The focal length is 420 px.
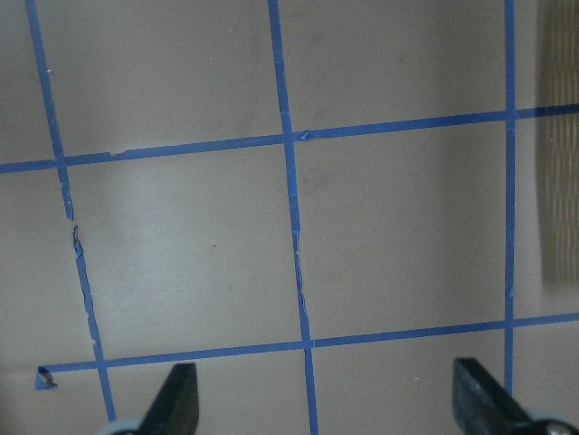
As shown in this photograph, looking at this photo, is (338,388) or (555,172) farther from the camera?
(338,388)

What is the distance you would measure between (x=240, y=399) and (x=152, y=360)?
116mm

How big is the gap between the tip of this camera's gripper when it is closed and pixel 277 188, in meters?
0.313

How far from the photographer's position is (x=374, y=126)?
0.446m

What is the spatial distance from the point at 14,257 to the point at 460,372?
19.55 inches

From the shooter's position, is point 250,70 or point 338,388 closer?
point 250,70

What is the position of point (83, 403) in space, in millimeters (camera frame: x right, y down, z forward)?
(-257, 230, 507)

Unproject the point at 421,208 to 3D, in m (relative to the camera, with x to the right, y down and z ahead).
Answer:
(0.140, -0.006, 0.465)

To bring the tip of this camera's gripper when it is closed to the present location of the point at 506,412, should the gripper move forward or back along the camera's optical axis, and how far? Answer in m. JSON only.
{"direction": "back", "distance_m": 0.049}

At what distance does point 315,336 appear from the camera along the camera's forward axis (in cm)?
49.4

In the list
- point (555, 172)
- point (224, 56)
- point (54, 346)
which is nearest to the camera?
point (224, 56)

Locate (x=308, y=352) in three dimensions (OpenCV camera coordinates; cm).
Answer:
(1.7, 16.3, 49.8)

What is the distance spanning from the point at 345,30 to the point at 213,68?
14.1 centimetres

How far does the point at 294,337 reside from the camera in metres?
0.494

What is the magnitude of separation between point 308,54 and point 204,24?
0.357 feet

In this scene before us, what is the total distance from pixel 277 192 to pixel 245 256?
82 mm

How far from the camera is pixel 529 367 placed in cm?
50.7

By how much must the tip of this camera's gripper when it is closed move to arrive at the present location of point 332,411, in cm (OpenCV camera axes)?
(3.6, 18.3, 35.5)

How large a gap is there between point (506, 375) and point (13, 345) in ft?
1.943

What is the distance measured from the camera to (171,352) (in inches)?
19.50

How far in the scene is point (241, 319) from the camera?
19.22 inches

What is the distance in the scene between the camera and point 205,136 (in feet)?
1.463

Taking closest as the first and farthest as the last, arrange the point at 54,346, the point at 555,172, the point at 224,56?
the point at 224,56, the point at 555,172, the point at 54,346

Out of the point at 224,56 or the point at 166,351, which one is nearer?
the point at 224,56

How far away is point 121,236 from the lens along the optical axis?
466mm

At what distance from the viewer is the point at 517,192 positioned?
1.518 feet

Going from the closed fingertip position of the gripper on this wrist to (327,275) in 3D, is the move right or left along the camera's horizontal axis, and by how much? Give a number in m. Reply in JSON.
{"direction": "right", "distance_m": 0.027}
